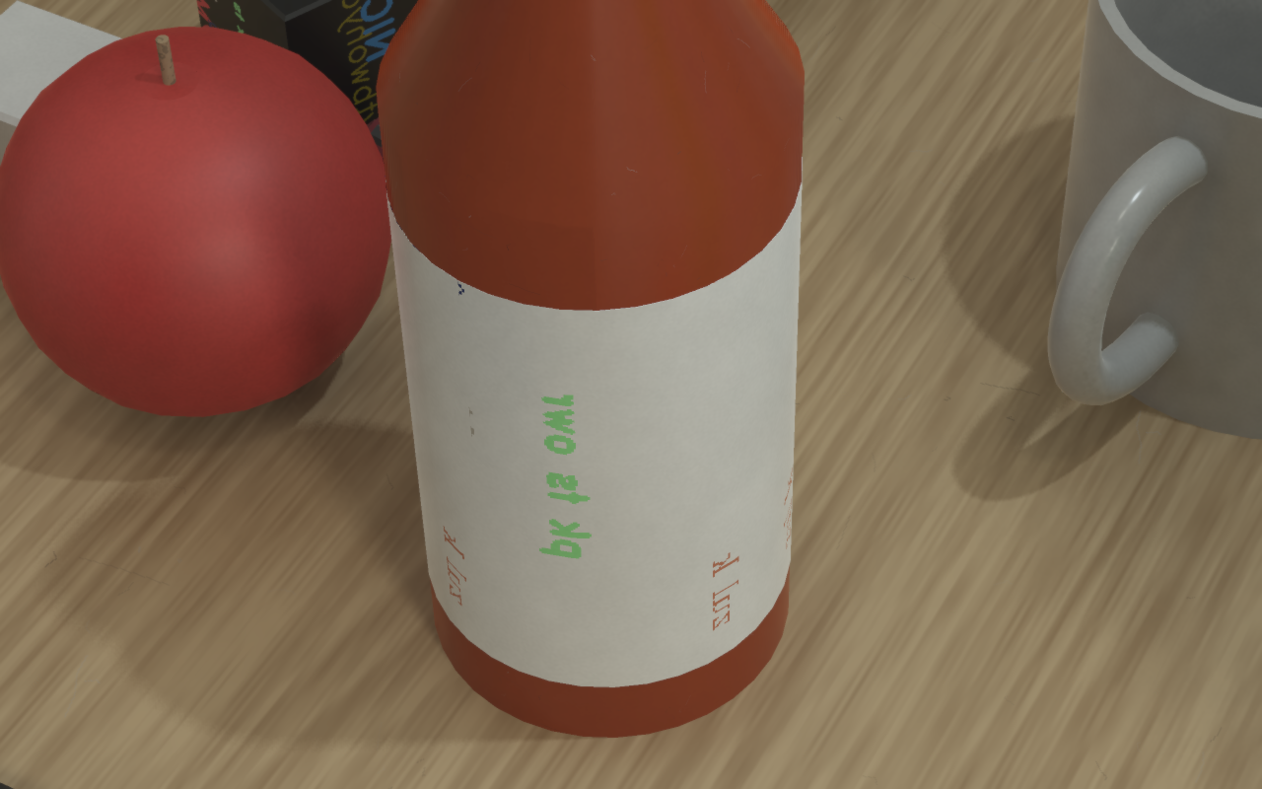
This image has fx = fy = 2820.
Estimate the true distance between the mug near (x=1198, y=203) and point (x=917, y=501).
Roughly 8.0 centimeters in a straight line.
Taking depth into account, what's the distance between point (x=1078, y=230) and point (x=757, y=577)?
Close to 11.5 centimeters.
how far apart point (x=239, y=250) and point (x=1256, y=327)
Straight line: 19.6 centimeters.
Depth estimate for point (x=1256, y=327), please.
The camera is 54.4 centimeters from point (x=1256, y=327).
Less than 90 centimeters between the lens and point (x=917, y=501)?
Yes.
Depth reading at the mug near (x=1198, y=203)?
Looks like 53.0 centimeters.
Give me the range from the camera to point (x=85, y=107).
I'd say 53.5 centimeters.
